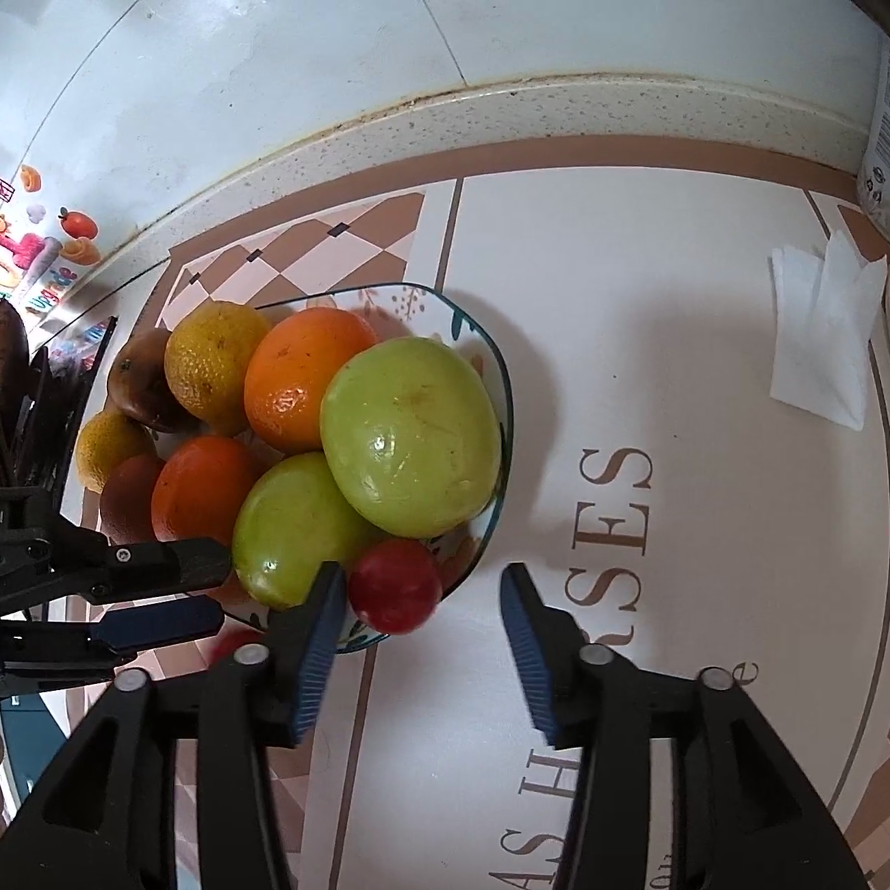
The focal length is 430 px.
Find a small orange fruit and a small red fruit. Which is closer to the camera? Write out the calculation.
Small orange fruit: at (296, 359), depth: about 14.9 cm
Small red fruit: at (396, 588), depth: about 11.7 cm
Compare the depths: 11.7 < 14.9
Closer to the camera: small red fruit
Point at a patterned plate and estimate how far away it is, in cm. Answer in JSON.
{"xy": [399, 310], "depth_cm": 18.1}
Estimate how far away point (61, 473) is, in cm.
35.3
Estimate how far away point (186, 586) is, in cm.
13.4
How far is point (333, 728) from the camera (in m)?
0.164
